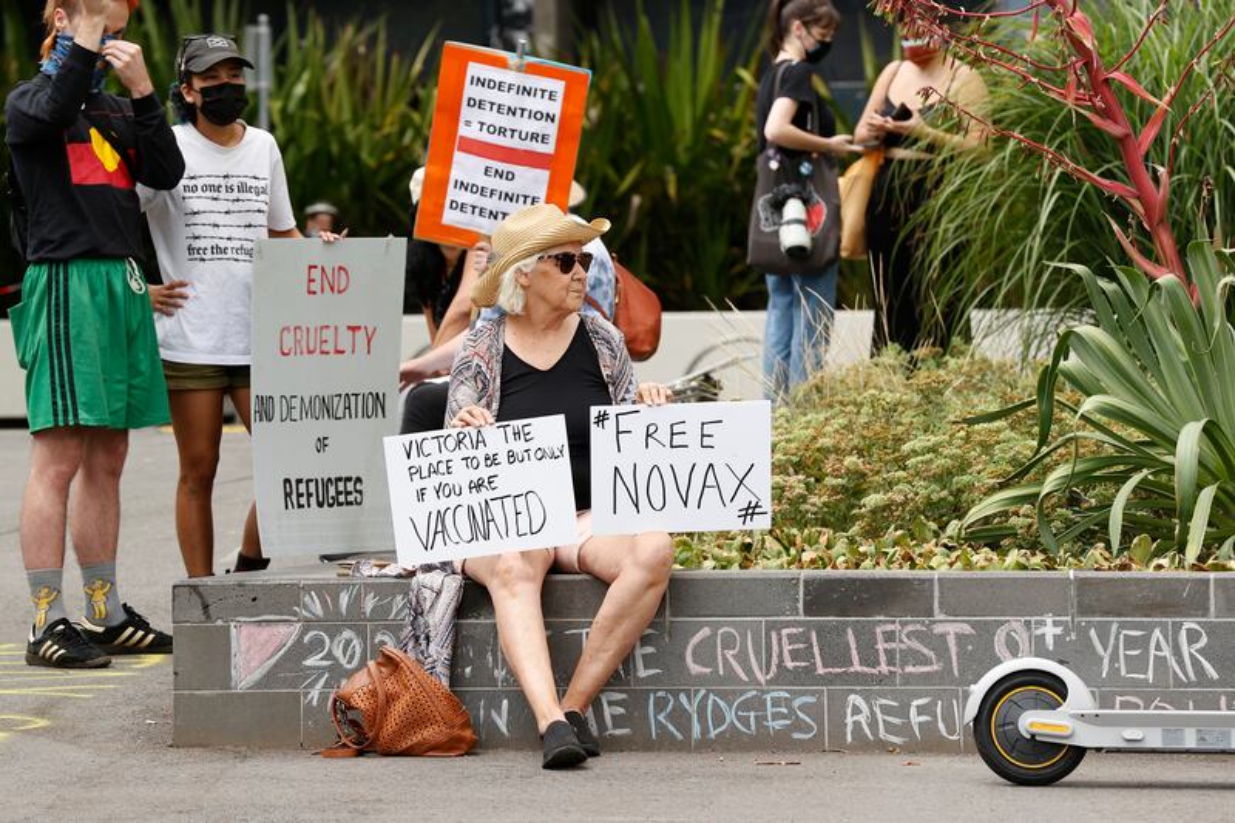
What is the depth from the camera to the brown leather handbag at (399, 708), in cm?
1175.8
